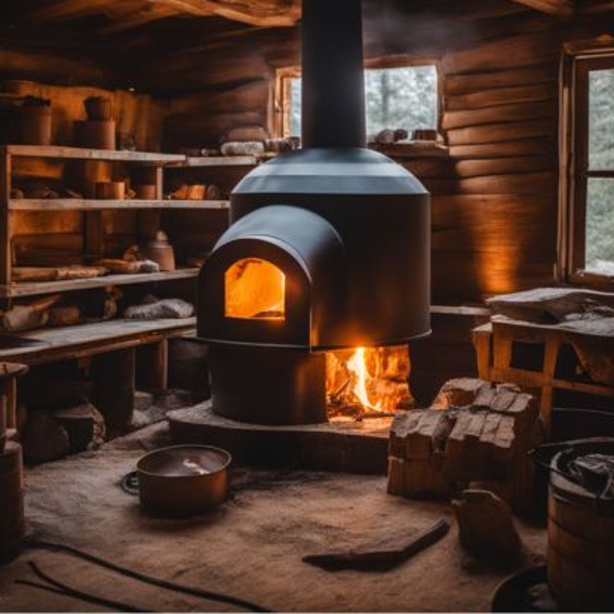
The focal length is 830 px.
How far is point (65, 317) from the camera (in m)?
6.391
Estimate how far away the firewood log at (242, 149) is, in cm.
669.5
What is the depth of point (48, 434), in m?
5.281
